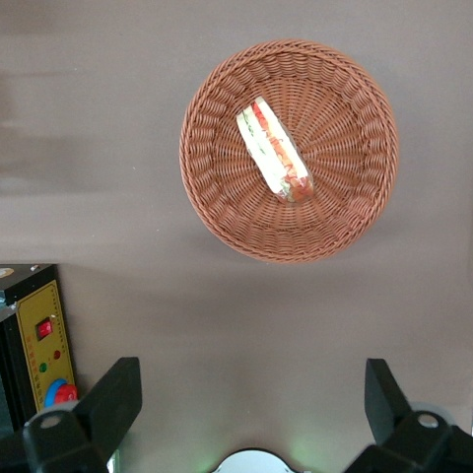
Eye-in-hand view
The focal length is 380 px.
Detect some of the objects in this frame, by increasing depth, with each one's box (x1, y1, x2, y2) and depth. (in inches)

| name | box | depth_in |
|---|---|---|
| wrapped sandwich | [236, 97, 314, 203] | 18.6 |
| brown wicker basket | [180, 40, 398, 262] | 21.2 |

